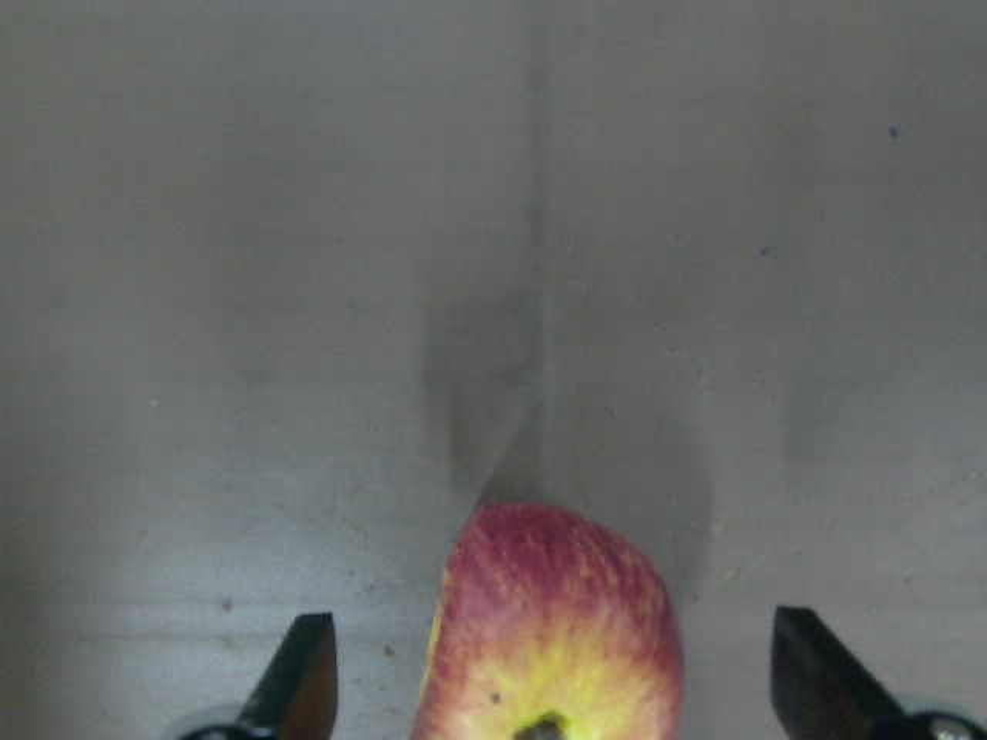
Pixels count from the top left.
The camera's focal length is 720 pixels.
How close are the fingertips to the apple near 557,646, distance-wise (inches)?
1.2 inches.
